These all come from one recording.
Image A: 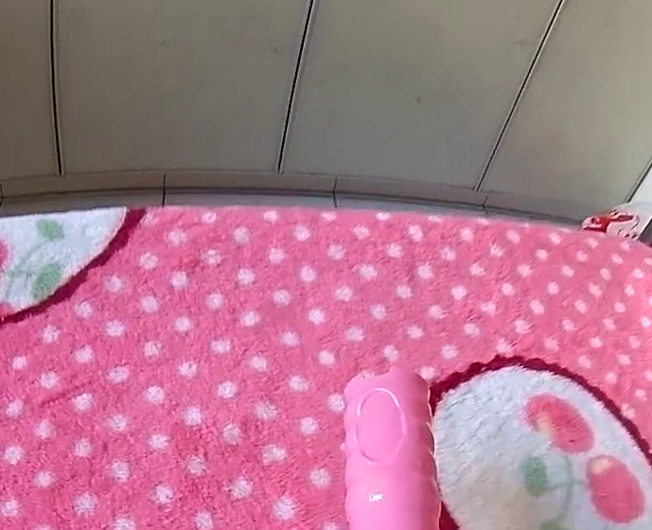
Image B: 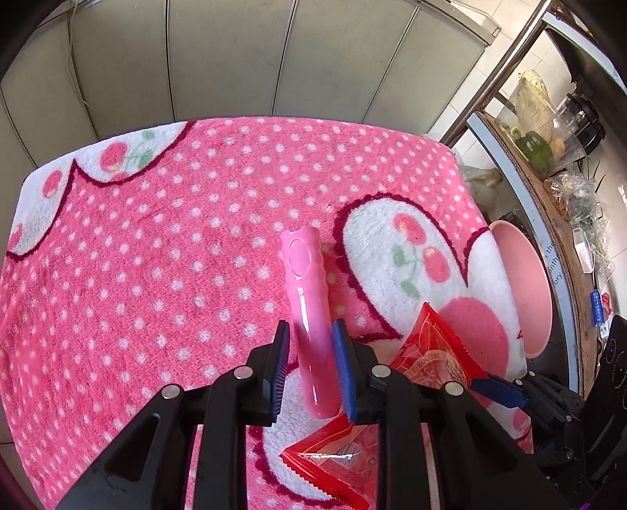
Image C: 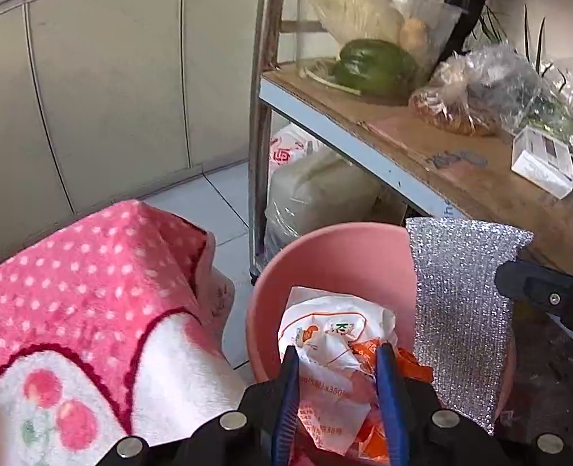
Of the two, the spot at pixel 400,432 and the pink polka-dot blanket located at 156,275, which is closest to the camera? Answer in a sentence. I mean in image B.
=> The closer one is the spot at pixel 400,432.
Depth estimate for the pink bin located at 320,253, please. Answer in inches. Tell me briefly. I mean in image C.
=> Depth: 12.9 inches.
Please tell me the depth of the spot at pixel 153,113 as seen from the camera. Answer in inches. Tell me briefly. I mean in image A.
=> Around 37.1 inches.
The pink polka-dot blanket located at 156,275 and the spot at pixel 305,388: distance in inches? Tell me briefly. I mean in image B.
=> Around 4.4 inches, point to point.
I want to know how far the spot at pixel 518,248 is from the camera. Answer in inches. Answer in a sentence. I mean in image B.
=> It's about 12.7 inches away.
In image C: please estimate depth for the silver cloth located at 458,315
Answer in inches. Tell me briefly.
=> 7.3 inches, roughly.
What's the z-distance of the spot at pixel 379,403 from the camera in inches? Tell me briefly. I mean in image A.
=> Roughly 5.1 inches.
